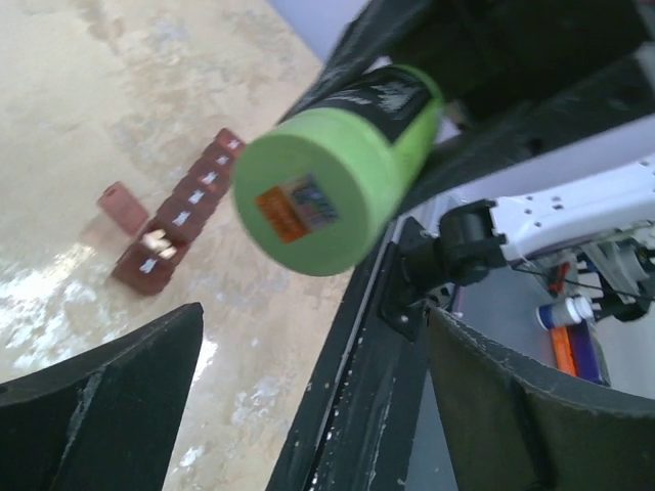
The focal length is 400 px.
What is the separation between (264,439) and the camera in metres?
0.345

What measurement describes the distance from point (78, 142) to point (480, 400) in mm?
370

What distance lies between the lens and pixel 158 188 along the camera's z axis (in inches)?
14.50

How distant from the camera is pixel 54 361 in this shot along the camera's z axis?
268mm

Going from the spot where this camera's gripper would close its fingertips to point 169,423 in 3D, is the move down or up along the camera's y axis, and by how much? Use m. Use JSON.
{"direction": "down", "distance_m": 0.028}

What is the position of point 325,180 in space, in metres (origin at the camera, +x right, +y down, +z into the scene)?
(-0.002, -0.019, 0.112)

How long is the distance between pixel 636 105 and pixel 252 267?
0.336 meters

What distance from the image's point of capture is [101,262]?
0.312 metres

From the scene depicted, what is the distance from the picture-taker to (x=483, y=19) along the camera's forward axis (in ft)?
0.520

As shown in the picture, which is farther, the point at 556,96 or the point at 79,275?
the point at 79,275

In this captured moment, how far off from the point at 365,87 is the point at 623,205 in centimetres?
36.9

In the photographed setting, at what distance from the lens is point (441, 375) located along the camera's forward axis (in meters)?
0.126

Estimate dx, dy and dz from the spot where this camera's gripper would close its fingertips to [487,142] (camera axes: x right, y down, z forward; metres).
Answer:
(0.068, -0.066, 0.006)

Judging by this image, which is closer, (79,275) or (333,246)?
(333,246)

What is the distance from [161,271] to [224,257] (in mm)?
78

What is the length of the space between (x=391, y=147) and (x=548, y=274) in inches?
35.89

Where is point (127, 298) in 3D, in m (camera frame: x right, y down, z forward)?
(-0.164, 0.039, 0.314)

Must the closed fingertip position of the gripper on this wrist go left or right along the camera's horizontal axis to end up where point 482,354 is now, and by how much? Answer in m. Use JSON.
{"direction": "right", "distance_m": 0.044}

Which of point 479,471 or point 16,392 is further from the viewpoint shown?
point 479,471

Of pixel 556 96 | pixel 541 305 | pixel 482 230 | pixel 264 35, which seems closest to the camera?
pixel 556 96

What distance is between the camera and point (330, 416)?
1.309 ft

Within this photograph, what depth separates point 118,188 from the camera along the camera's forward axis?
30.4cm

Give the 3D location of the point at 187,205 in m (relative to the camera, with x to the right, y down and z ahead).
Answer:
(-0.131, -0.039, 0.355)

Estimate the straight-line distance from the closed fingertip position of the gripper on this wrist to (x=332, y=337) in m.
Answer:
0.302

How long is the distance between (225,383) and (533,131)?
0.301 m

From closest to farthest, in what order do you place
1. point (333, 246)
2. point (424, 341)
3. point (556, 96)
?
point (333, 246)
point (556, 96)
point (424, 341)

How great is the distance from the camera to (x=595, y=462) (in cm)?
5.5
